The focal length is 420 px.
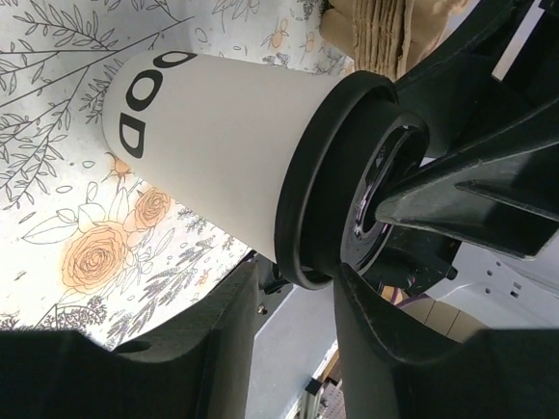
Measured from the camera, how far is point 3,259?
180 millimetres

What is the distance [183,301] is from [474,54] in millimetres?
248

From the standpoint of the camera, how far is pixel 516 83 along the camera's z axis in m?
0.190

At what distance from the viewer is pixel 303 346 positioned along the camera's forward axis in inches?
25.89

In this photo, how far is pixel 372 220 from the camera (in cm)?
15.7

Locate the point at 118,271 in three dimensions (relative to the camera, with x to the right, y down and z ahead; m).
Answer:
(-0.092, 0.035, 0.241)

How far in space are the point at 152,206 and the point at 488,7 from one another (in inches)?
8.01

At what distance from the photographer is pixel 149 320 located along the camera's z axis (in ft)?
0.938

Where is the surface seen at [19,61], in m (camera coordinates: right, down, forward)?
(-0.094, -0.054, 0.155)

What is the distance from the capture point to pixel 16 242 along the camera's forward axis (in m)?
0.182

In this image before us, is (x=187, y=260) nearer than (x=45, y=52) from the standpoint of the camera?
No

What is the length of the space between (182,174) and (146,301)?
5.50 inches

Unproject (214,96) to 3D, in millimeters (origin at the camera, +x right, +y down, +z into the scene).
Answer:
(-24, -43, 158)

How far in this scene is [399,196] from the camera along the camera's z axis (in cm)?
15.3

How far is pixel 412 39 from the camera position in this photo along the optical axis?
0.322 metres

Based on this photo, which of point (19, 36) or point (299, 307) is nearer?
point (19, 36)

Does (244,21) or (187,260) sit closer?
(244,21)

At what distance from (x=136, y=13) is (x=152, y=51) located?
17 millimetres

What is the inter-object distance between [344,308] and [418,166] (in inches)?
3.26

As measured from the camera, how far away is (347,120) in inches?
5.31

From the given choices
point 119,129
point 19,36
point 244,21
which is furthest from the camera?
point 244,21

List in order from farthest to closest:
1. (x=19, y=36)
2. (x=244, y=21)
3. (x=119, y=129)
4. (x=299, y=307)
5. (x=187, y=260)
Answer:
(x=299, y=307), (x=187, y=260), (x=244, y=21), (x=119, y=129), (x=19, y=36)

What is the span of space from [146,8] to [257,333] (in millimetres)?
356
